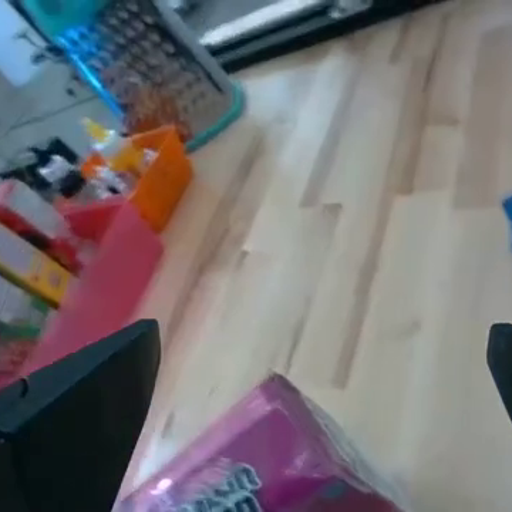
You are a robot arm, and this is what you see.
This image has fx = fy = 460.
<question>how far in front of the tool tip is the purple Raisin Bran box seen at [272, 461], along the approach
No need to be exact.</question>
<answer>It's 1 cm.</answer>
<question>Before grasping the purple Raisin Bran box seen at [272, 461], what lateral and vertical alignment move is needed? No need to be exact.</question>
<answer>1 cm left and 5 cm down.</answer>
